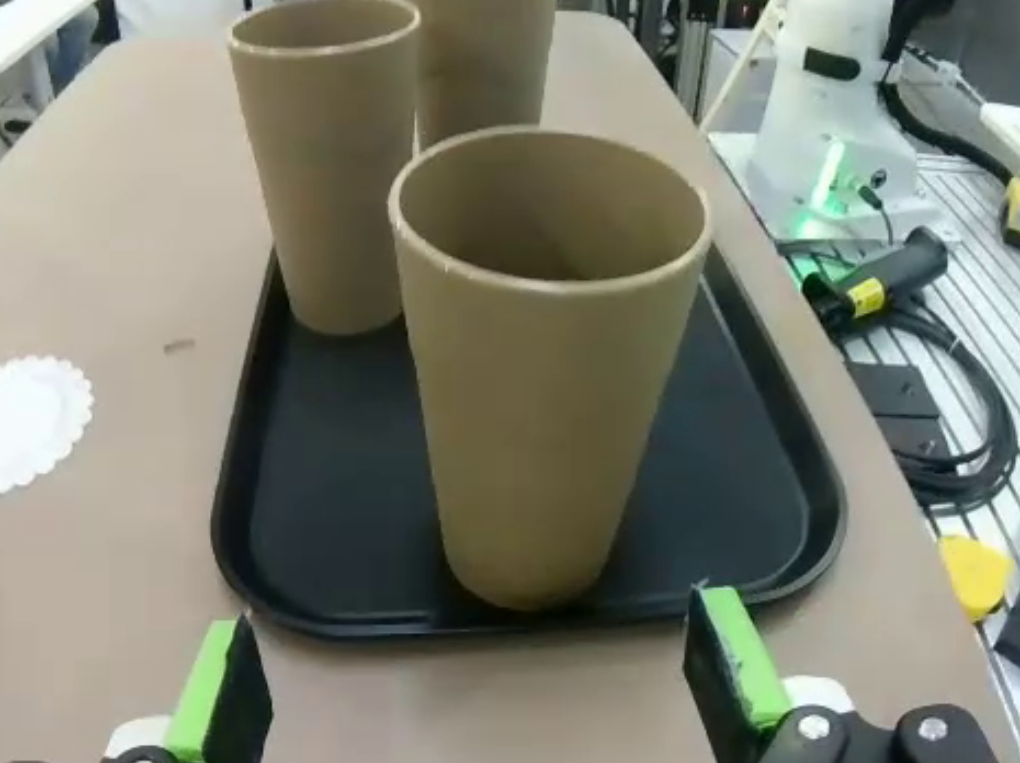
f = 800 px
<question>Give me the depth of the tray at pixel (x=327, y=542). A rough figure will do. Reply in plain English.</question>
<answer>From the look of it, the tray at pixel (x=327, y=542) is 0.31 m from the camera.</answer>
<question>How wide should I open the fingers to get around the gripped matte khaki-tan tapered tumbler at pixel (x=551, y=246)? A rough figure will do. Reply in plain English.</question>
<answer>The estimated width of the gripped matte khaki-tan tapered tumbler at pixel (x=551, y=246) is 0.07 m.</answer>
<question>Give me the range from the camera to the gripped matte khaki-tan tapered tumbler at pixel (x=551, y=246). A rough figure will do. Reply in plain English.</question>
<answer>The gripped matte khaki-tan tapered tumbler at pixel (x=551, y=246) lies at roughly 0.26 m from the camera.</answer>
